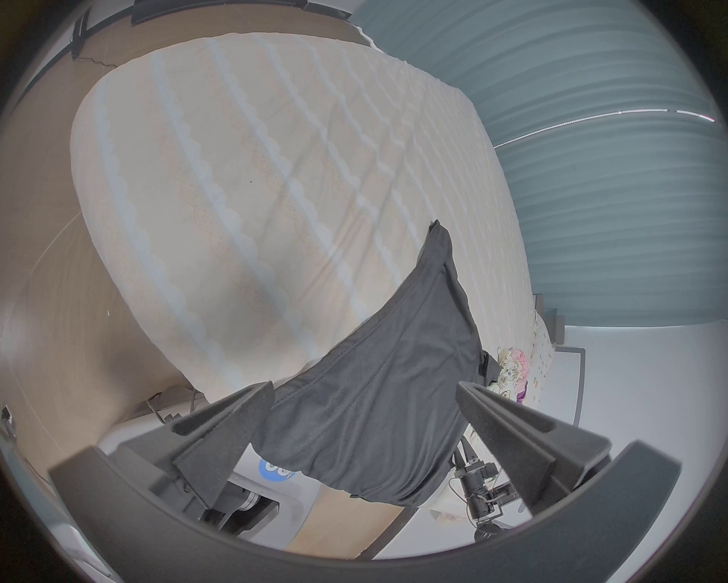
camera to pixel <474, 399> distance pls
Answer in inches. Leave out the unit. 2.8
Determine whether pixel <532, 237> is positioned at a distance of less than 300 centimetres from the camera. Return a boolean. true
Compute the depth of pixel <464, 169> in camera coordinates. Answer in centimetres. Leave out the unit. 47.1
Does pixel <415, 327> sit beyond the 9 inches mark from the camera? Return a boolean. true
